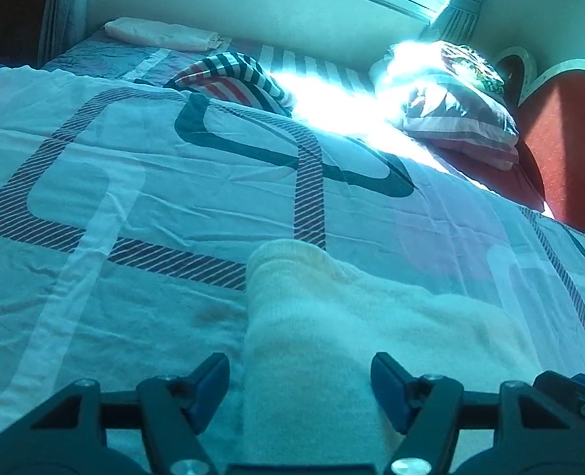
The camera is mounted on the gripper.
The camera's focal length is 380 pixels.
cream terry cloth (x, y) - 326,333
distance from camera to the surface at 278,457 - 0.119m
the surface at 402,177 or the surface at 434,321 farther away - The surface at 402,177
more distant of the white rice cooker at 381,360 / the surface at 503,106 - Not found
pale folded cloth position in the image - 159,34
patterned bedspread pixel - 85,214
